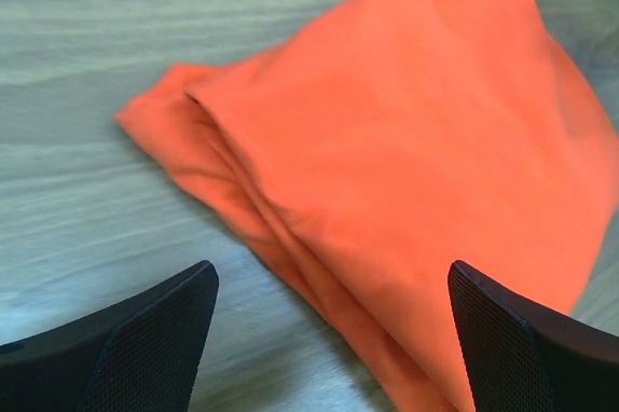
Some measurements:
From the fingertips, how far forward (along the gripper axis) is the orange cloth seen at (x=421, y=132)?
roughly 74 mm
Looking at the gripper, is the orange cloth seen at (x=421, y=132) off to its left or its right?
right
